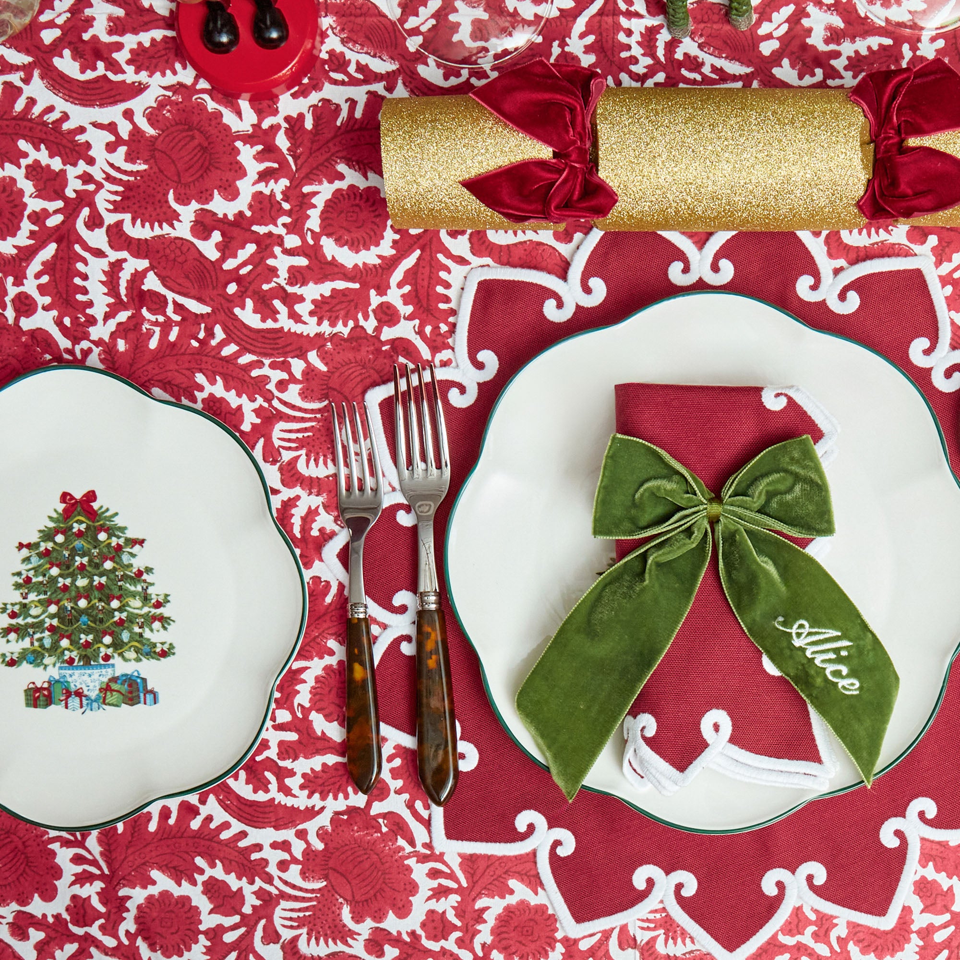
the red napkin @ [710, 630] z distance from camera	52 cm
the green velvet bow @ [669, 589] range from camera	51 cm
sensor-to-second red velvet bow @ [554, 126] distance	52 cm
